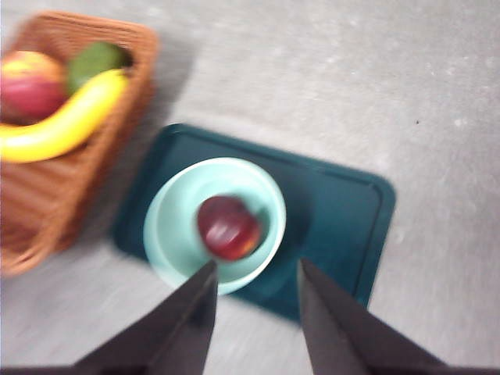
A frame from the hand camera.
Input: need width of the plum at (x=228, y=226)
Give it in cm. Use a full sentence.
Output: The width across the plum at (x=228, y=226) works out to 6.0 cm.
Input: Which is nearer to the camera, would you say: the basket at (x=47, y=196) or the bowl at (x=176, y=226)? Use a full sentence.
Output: In the comparison between the basket at (x=47, y=196) and the bowl at (x=176, y=226), the closer to the camera is the bowl.
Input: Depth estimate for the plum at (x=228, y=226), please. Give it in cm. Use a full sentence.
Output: Looking through the camera, the plum at (x=228, y=226) is about 29.8 cm away.
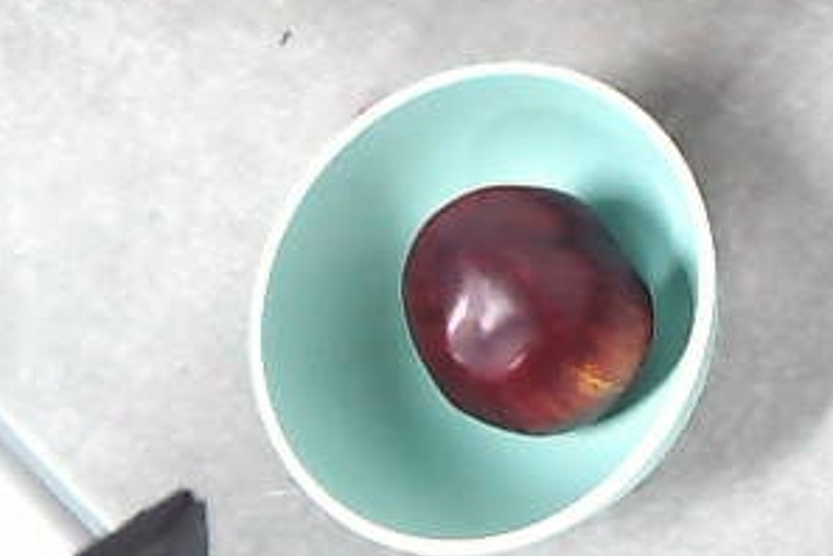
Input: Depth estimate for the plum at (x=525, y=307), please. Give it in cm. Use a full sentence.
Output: Looking through the camera, the plum at (x=525, y=307) is about 28.5 cm away.
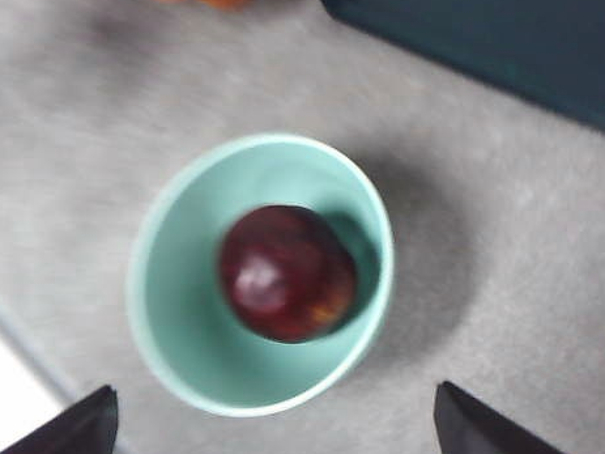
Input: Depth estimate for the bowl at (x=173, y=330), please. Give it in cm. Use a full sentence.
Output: Looking through the camera, the bowl at (x=173, y=330) is about 26.9 cm away.
